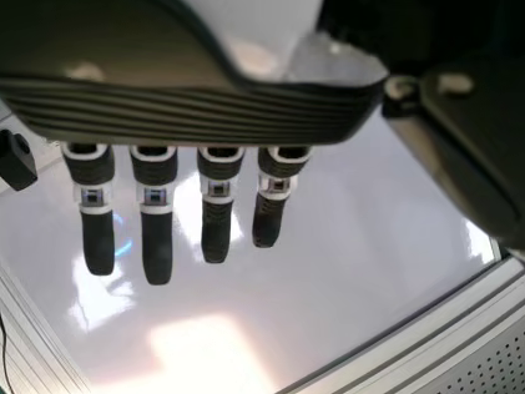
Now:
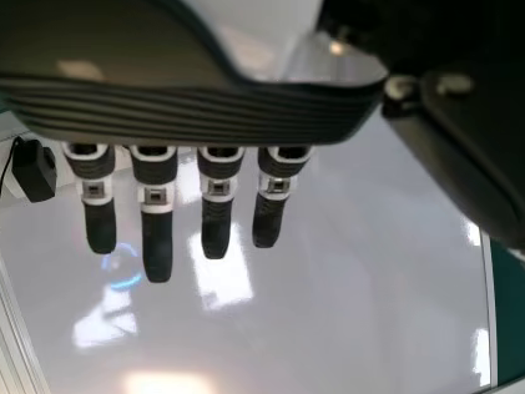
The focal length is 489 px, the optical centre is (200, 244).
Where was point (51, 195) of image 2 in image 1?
[34, 178]
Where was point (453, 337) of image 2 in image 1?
[449, 220]
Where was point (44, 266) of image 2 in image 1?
[43, 249]
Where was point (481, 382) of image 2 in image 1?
[484, 260]
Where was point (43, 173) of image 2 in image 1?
[20, 160]
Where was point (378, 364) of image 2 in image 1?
[385, 262]
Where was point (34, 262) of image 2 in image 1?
[33, 248]
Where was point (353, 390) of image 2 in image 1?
[367, 293]
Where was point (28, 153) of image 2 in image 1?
[1, 145]
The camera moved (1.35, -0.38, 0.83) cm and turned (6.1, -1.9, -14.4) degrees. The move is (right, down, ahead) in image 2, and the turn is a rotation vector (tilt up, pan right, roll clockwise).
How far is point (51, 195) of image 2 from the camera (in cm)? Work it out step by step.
Match in image 1: (34, 178)
Lens distortion: too large to triangulate
Depth ≈ 47.5 cm
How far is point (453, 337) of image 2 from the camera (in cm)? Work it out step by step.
Match in image 1: (449, 220)
Lens distortion: too large to triangulate
Depth ≈ 58.5 cm
